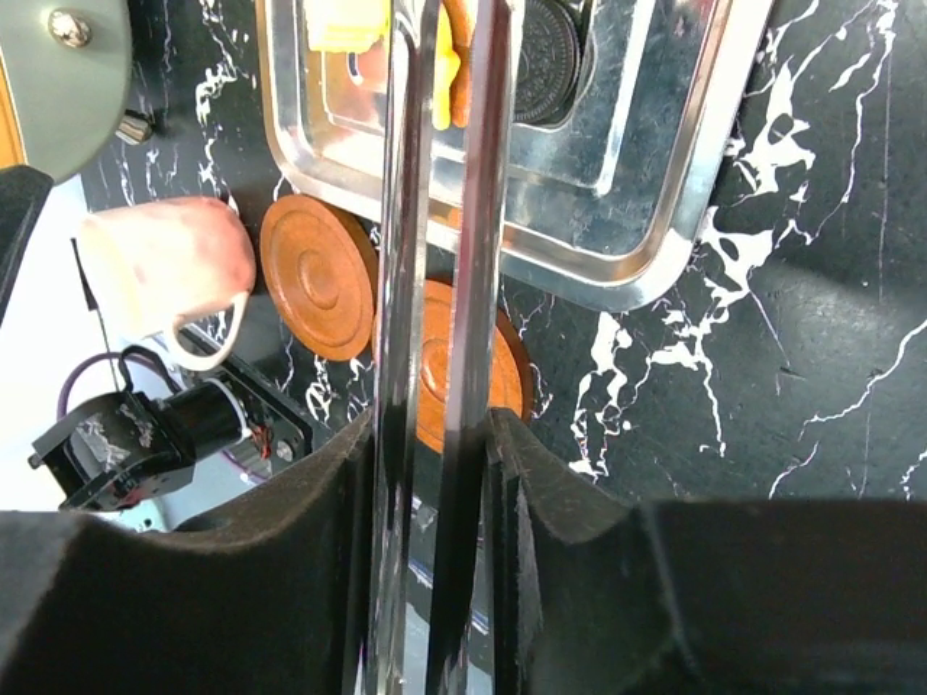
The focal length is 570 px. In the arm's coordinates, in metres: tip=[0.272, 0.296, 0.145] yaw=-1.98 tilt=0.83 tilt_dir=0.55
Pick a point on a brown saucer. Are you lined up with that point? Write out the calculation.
Brown saucer: at (316, 249)
Going straight down, the gripper lands at: (630, 301)
Error right in the image: about -0.204 m
Error up in the image: about -0.015 m, ignoring height (the point only appears above the landing spot because of the viewpoint)
Image right, in the arm's axes = (cos(yaw), sin(yaw)) = (cos(-1.98), sin(-1.98)) = (-0.398, -0.917)
Image up, in the arm's axes = (-sin(yaw), cos(yaw)) = (0.917, -0.398)
Move = error right * image right + error up * image up = -0.204 * (-0.398, -0.917) + (-0.015) * (0.917, -0.398) = (0.067, 0.193) m
New position = tip + move = (0.272, 0.296) + (0.067, 0.193) = (0.339, 0.489) m
Length of the move = sqrt(0.067^2 + 0.193^2) = 0.204 m
Lined up (within 0.02 m)? 0.204 >= 0.02, so no
